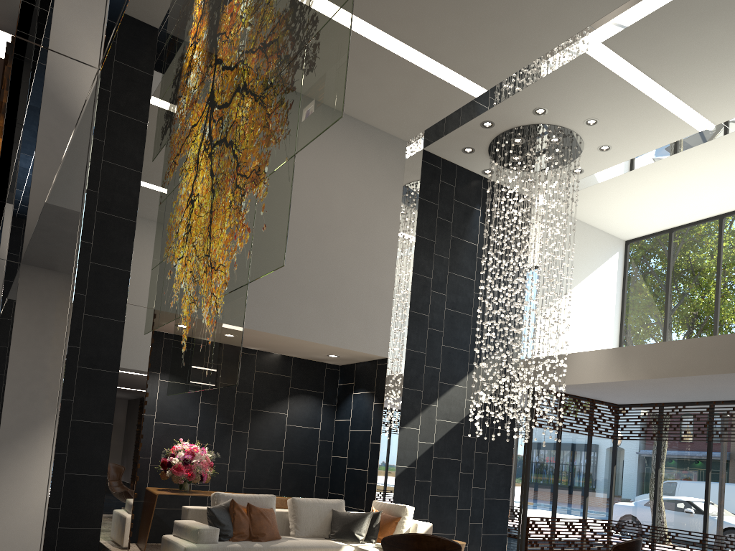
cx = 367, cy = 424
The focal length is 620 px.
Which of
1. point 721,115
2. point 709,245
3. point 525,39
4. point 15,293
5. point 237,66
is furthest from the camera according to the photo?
point 709,245

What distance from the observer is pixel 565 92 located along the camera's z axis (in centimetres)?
742

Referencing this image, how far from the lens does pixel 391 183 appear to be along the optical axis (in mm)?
8709

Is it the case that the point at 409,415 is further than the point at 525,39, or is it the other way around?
the point at 409,415

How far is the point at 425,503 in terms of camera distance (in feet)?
29.6

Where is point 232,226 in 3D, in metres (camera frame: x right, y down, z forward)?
(-0.81, -1.19, 3.72)

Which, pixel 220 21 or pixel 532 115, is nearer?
pixel 220 21

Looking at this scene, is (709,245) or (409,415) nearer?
(409,415)

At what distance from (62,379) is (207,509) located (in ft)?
11.9

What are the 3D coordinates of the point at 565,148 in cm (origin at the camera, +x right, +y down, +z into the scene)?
(268, -373, 837)

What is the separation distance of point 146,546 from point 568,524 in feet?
22.4

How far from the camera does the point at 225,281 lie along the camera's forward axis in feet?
12.2

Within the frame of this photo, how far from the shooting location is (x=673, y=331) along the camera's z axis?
10765mm

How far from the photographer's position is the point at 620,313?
11650 millimetres

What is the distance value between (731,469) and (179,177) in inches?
357

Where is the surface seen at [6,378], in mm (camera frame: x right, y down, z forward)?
(-1368, -173, 2343)

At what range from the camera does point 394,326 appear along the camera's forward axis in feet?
28.6

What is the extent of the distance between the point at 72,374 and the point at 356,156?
470cm

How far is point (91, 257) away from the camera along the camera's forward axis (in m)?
6.53

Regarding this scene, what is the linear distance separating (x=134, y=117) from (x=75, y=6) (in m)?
5.21

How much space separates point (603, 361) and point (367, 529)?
4.69 meters

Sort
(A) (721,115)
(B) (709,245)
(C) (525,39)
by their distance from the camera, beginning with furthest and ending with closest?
1. (B) (709,245)
2. (A) (721,115)
3. (C) (525,39)

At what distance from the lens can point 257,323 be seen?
7.57 meters
